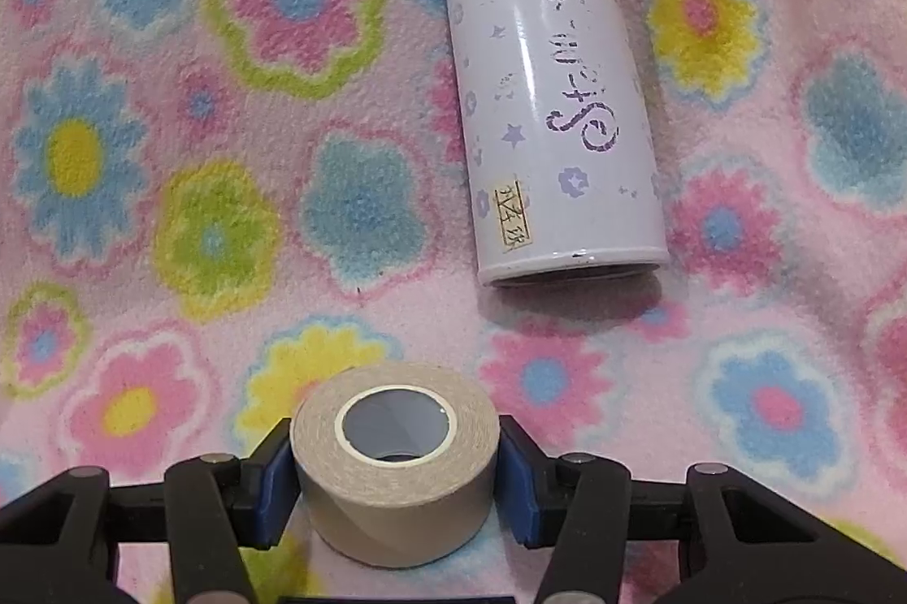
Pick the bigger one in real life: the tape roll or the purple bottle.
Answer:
the purple bottle
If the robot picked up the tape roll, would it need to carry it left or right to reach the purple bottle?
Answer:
right
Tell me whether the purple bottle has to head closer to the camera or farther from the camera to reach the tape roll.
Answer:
closer
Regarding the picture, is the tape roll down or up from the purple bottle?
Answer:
down
